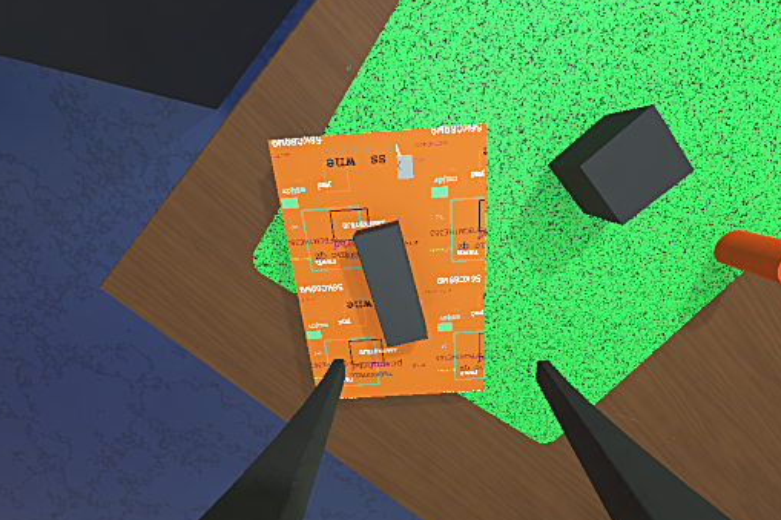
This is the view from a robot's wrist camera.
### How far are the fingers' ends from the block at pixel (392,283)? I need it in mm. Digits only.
100

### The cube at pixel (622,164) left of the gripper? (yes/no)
No.

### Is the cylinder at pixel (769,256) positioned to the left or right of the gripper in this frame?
right

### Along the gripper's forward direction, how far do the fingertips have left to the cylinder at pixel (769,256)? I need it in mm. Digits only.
106

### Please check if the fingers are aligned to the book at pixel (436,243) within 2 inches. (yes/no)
Yes.

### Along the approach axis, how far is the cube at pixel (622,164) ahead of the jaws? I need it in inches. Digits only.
3.7

